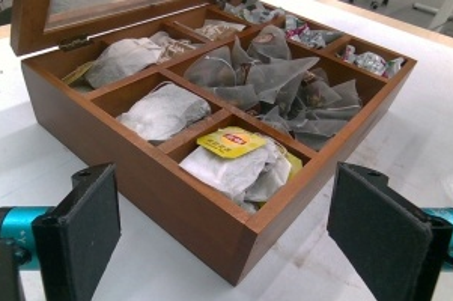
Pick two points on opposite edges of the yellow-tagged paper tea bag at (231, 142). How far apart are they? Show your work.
Physical span ≈ 3.7 cm
Edge pixels: (197, 142), (265, 142)
Span in the image = 265 − 197 = 68 px
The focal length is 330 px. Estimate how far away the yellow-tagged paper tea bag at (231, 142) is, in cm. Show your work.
Distance = focal length × physical span ÷ span in the image = 330 × 3.7 ÷ 68 = 18.0 cm
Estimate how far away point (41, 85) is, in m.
0.211
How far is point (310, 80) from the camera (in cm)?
24.3
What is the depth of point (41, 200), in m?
0.202
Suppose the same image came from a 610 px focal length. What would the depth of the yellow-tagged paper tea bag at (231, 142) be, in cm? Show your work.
Distance = focal length × physical span ÷ span in the image = 610 × 3.7 ÷ 68 = 33.2 cm
